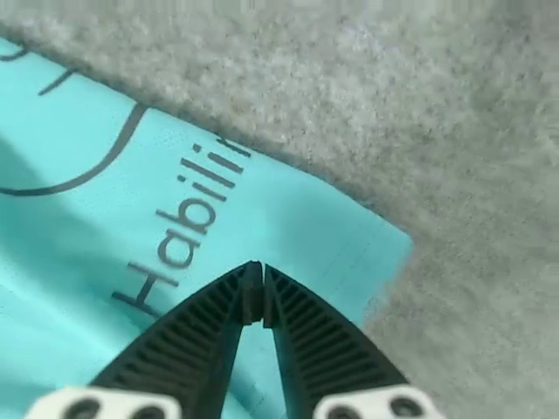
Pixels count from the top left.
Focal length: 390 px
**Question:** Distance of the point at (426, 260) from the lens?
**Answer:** 15.5 centimeters

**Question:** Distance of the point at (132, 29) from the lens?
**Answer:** 12.5 centimeters

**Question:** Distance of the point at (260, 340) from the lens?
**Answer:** 13.4 centimeters

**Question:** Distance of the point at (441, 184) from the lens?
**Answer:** 14.7 centimeters

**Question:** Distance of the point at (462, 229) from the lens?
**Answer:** 15.3 centimeters

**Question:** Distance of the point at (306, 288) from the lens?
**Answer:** 11.5 centimeters

